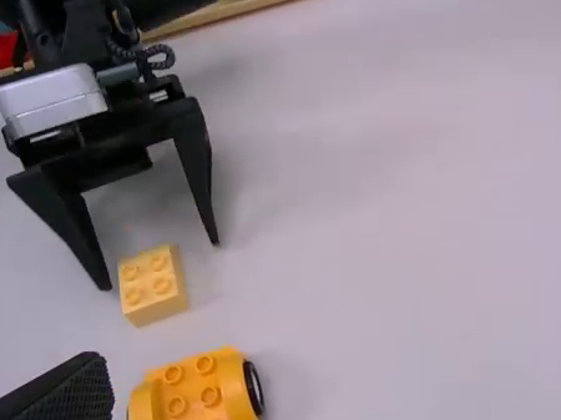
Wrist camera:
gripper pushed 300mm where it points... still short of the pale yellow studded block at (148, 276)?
nope

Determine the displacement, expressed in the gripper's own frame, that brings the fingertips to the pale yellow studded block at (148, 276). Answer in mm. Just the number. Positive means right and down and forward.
(-111, 90, 161)

